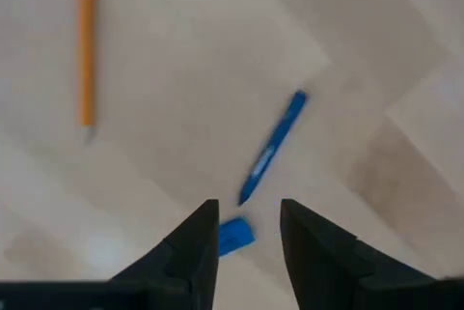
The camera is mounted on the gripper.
[request] If the camera turned away from the orange pencil near 87,100 by mistake, from which edge of the view would the orange pencil near 87,100 leave, right or left?
A. right
B. left
[reply] B
[request] Drawing a vertical line through the orange pencil near 87,100, how many of the blue pen near 299,99 and the orange pencil near 87,100 lie strictly to its right in the picture: none or one?
A. one
B. none
[reply] A
[request] Which of the orange pencil near 87,100 or the blue eraser near 237,238 has the larger y coordinate if y increases downward in the image?
A. the blue eraser
B. the orange pencil
[reply] A
